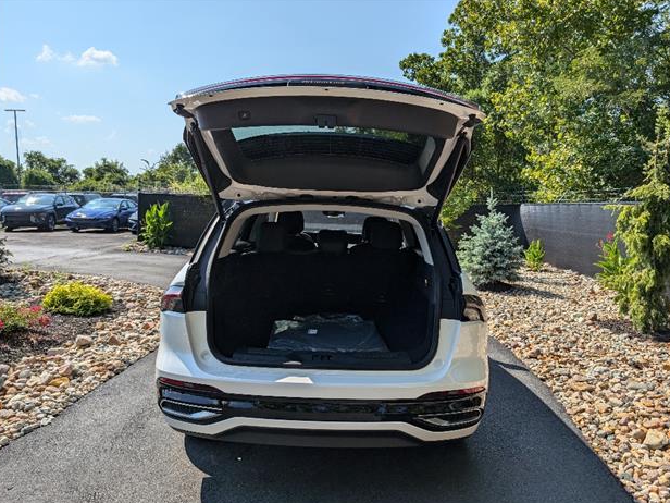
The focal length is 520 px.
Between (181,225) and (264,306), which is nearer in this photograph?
(264,306)

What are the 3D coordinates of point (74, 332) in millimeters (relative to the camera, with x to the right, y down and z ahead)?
(-2790, 868, 5581)

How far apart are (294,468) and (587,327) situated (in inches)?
184

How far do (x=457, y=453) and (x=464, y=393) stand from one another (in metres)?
0.79

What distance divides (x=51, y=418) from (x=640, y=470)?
3.82 meters

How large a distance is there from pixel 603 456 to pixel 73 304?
5.77 metres

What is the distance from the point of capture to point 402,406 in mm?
2548

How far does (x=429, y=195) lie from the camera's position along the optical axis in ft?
11.2

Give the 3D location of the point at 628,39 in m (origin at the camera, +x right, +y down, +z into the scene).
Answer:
(7.35, -5.30, 13.03)

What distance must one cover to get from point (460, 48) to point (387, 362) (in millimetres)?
24010

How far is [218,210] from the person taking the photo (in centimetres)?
323

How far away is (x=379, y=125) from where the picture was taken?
258 cm

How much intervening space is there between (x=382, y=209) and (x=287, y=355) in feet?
3.86

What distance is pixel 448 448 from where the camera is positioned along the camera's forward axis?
3272 mm

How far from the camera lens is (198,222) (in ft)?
48.7

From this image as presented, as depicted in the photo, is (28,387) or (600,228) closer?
(28,387)

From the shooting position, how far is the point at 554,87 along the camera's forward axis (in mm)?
15259

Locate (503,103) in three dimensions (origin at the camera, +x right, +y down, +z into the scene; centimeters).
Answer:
(592, -519, 1832)

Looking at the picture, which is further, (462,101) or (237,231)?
(237,231)

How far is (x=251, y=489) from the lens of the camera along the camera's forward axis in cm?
279

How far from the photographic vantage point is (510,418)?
3728mm

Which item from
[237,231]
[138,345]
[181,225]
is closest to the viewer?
[237,231]

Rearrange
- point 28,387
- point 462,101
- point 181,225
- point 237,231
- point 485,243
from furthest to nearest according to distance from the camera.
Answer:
point 181,225, point 485,243, point 28,387, point 237,231, point 462,101
